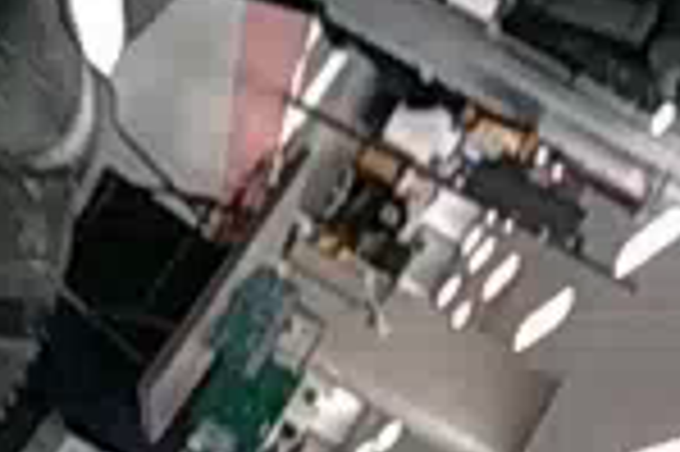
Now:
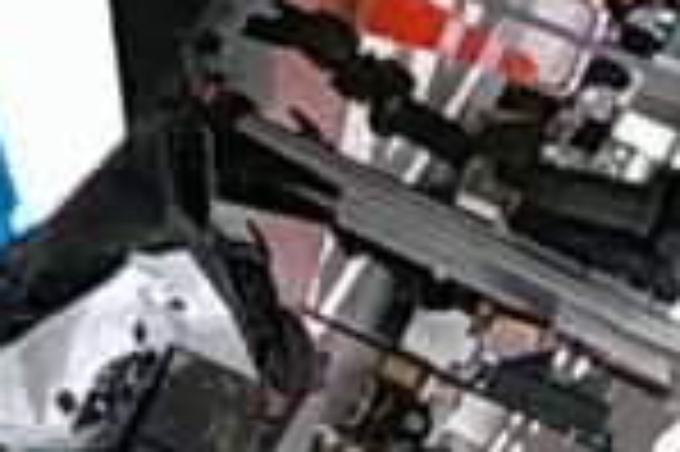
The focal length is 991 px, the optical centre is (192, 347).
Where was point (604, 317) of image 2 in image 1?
[585, 126]
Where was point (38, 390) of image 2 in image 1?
moved
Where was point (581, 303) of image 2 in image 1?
[564, 112]
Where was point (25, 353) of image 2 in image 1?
moved
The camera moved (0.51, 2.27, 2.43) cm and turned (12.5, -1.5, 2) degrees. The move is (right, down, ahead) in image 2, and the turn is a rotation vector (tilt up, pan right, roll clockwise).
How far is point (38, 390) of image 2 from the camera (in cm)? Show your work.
Same point in image 1: it moved, so can't triangulate
Estimated depth ≈ 21.0 cm
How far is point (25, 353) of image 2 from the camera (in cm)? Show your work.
Same point in image 1: it moved, so can't triangulate
Estimated depth ≈ 20.6 cm
